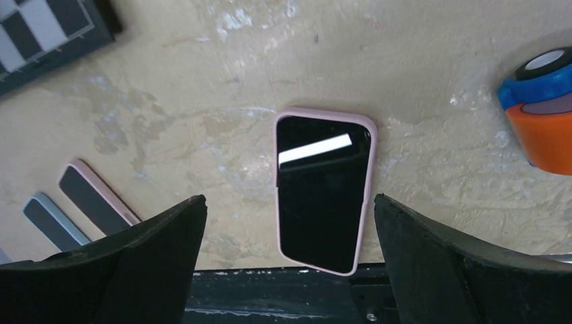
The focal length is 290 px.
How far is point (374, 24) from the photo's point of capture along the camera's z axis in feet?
0.573

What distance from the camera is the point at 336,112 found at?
20.4 cm

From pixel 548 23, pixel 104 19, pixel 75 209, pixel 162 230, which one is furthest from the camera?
pixel 75 209

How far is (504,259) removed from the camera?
71mm

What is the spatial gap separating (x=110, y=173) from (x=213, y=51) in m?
0.216

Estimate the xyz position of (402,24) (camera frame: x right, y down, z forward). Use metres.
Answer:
(0.065, -0.082, 0.169)

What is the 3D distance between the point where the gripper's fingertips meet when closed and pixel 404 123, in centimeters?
10.6

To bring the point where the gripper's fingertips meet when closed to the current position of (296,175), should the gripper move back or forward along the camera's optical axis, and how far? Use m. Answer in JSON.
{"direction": "forward", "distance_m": 0.084}

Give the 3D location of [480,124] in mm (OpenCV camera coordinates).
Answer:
(117, -26, 180)

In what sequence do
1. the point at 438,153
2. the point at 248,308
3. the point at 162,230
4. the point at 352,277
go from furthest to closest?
the point at 248,308, the point at 352,277, the point at 438,153, the point at 162,230

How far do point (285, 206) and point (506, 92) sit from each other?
0.558 feet

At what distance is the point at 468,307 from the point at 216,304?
1.222 ft

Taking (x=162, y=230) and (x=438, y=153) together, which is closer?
(x=162, y=230)

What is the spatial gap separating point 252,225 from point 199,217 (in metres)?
0.161

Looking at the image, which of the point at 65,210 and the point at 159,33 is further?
the point at 65,210

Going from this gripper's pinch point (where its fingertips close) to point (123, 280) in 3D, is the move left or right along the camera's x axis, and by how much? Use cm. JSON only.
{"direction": "left", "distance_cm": 4.2}

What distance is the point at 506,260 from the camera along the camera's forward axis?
2.76 inches

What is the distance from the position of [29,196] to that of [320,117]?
19.38 inches

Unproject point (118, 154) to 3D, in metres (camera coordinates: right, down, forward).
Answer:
(-0.189, -0.013, 0.318)

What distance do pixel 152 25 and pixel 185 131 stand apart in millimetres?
90

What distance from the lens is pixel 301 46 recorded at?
0.641ft

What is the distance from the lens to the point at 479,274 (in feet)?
0.217

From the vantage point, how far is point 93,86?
283 mm

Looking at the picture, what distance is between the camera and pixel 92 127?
0.312 meters

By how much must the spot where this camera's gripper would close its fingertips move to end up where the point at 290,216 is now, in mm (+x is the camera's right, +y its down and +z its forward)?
(1, 17, 106)

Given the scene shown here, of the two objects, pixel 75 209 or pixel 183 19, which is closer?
pixel 183 19

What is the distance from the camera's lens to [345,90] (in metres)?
0.199
